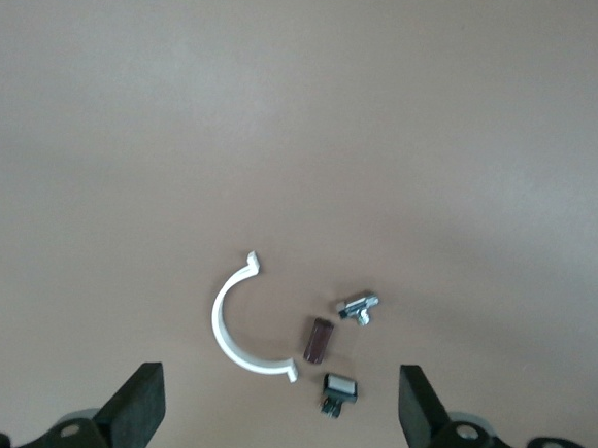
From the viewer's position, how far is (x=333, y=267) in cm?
57.0

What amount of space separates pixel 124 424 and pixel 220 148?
1.532ft

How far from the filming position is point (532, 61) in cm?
50.7

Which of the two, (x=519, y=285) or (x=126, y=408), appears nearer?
(x=126, y=408)

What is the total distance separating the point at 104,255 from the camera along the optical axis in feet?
1.930

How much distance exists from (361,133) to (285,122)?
0.103 meters

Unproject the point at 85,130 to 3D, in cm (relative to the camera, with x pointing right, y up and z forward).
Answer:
(-29.6, 12.9, 55.8)

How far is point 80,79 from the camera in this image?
0.547m

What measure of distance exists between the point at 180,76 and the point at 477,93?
391 millimetres

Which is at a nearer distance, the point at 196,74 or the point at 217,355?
the point at 196,74

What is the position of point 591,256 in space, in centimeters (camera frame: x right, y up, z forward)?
(40.9, -4.6, 54.5)

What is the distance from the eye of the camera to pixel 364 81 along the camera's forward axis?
525 millimetres

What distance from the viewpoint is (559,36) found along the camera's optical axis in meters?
0.500

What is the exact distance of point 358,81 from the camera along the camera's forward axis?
0.525 meters

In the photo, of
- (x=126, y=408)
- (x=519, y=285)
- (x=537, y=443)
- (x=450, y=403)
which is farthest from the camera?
(x=450, y=403)

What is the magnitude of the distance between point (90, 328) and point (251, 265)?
0.278m

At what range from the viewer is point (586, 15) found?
49.4 centimetres

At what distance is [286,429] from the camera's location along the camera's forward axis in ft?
2.035

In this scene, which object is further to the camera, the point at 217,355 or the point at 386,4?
the point at 217,355

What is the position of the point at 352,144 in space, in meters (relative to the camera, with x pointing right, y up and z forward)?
(0.071, 0.106, 0.539)

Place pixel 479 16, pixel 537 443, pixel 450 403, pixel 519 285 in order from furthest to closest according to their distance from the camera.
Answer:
1. pixel 450 403
2. pixel 519 285
3. pixel 479 16
4. pixel 537 443

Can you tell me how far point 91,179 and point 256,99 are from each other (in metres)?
0.261

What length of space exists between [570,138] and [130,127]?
23.27 inches
